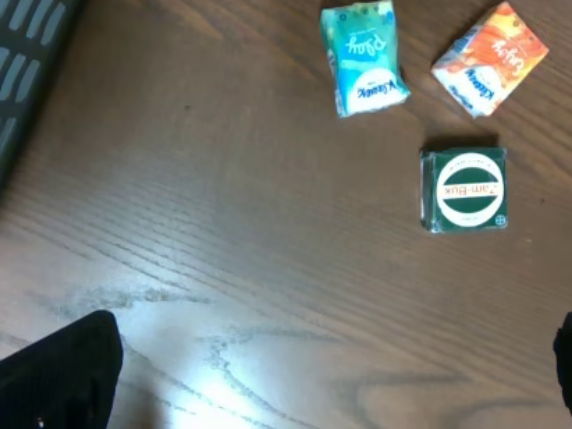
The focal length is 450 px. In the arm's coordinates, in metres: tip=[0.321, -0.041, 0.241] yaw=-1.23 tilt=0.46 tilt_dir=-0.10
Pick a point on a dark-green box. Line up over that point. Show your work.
Dark-green box: pixel (462, 172)
Going straight down, the gripper lands at: (264, 209)
Gap right in the picture: about 0.146 m
Gap up in the picture: about 0.031 m
Picture right, in the arm's axes = (cos(yaw), sin(yaw)) = (cos(-1.23), sin(-1.23)) = (0.334, -0.942)
Picture up, in the arm's axes = (-sin(yaw), cos(yaw)) = (0.942, 0.334)
Move = gap right * picture right + gap up * picture up = 0.146 * (0.334, -0.942) + 0.031 * (0.942, 0.334) = (0.078, -0.127) m
Goal = tip + move = (0.321, -0.041) + (0.078, -0.127) = (0.399, -0.168) m
Length of the move = sqrt(0.078^2 + (-0.127)^2) = 0.149 m
Lined up before the move (within 0.02 m)? 0.149 >= 0.02, so no
